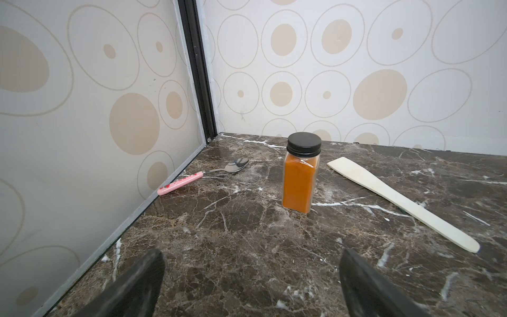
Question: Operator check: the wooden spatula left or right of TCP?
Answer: Right

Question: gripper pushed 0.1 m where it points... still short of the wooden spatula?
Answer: Yep

